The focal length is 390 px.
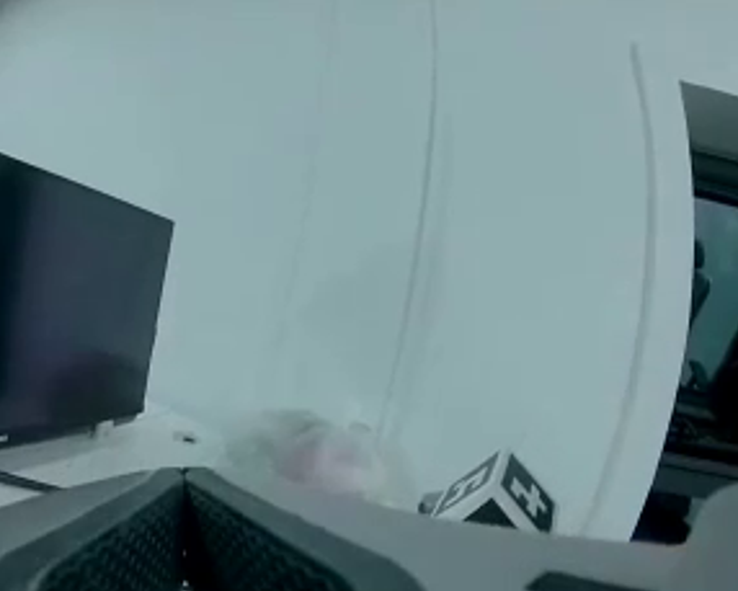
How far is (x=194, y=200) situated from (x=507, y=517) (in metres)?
1.101

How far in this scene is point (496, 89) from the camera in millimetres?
960

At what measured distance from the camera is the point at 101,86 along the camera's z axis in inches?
46.47

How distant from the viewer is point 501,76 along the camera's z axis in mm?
959

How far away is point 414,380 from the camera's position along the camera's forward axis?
36.82 inches

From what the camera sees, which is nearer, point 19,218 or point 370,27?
point 19,218

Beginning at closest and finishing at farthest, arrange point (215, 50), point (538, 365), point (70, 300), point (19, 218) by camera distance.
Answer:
point (19, 218), point (70, 300), point (538, 365), point (215, 50)

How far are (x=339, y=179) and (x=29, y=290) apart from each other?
789 mm

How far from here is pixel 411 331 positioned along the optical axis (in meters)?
0.946

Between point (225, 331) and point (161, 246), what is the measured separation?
0.456 meters

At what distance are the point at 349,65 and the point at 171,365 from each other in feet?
3.293

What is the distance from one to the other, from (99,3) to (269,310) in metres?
1.686

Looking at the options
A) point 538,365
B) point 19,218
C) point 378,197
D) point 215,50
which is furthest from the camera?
point 215,50

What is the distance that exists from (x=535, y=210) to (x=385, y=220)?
13.34 inches

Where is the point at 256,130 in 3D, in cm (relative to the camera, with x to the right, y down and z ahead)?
(-29.3, -48.1, 104.8)

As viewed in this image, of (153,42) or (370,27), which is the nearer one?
(370,27)

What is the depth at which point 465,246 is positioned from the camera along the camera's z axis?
3.093ft

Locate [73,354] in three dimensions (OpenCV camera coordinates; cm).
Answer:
(-40.4, 9.2, 43.6)

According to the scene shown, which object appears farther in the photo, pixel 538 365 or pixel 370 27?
pixel 370 27

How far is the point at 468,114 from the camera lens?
965mm

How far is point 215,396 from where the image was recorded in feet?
3.291

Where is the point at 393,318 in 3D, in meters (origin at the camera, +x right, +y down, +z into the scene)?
(0.057, 0.053, 0.952)

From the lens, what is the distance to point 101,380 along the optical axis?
0.503m
